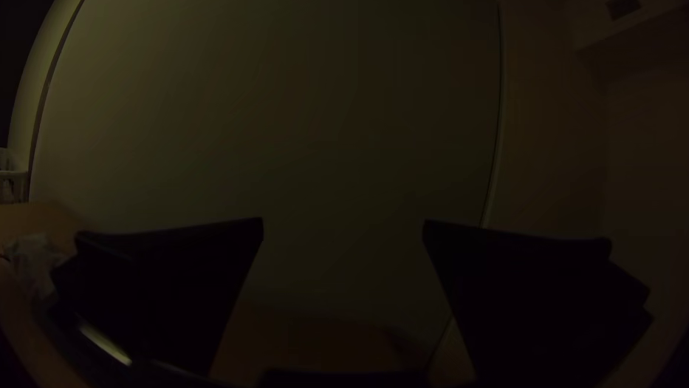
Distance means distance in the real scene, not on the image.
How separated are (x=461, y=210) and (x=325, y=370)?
539 mm

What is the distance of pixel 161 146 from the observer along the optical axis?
530 millimetres

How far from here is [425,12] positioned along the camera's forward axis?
1.898 ft

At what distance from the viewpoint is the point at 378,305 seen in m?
0.657

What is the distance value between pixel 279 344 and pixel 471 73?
33.77 inches

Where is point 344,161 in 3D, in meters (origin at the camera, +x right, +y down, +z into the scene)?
(0.000, -0.078, 0.604)

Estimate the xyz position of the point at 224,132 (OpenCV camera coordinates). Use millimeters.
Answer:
(-292, -142, 553)

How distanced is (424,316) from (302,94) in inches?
28.15

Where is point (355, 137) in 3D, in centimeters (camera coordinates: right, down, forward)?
(2.7, -13.7, 60.1)

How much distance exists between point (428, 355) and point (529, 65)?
1037 millimetres

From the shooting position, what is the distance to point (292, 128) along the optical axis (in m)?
0.576

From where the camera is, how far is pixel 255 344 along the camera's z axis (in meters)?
0.421

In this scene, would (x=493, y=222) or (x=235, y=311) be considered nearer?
(x=235, y=311)

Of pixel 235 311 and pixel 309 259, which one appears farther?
pixel 309 259

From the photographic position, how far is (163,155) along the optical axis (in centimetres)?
53.5

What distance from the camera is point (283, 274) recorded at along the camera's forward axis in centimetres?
61.0

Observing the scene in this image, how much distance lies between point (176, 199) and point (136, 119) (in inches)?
10.27

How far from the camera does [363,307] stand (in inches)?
25.64

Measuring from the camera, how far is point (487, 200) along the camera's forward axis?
2.241 ft

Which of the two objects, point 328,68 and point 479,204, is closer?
point 328,68

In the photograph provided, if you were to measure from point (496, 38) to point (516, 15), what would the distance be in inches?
6.66
